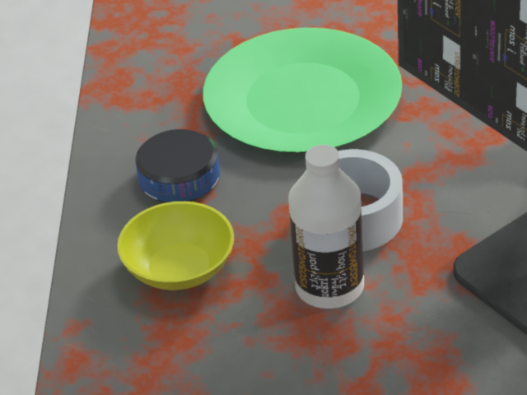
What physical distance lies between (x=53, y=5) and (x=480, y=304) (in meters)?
1.86

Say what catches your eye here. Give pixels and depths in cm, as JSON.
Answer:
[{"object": "bottle", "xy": [326, 232], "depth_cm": 152.1}, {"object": "bowl", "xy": [176, 244], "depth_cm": 166.2}]

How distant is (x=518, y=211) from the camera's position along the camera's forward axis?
1.67 m

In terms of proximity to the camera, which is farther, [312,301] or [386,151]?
[386,151]

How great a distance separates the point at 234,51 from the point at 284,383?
1.589ft

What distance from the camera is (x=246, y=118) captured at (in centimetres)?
179.5

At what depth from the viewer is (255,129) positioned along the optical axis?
1.78 metres

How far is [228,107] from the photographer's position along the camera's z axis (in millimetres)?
1806

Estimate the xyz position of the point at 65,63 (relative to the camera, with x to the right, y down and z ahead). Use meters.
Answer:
(-0.370, -0.250, 3.129)

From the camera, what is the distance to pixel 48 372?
155.1 cm

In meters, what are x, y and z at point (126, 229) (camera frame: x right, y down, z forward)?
(-0.134, 0.031, 1.637)

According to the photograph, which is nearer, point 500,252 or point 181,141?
point 500,252

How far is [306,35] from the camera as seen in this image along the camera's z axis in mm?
1885

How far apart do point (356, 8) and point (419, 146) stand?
259mm

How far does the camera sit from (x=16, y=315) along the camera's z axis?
2.65 metres

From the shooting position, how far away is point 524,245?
1.62 metres

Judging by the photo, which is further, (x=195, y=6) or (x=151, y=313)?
(x=195, y=6)

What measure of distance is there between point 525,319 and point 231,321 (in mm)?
275
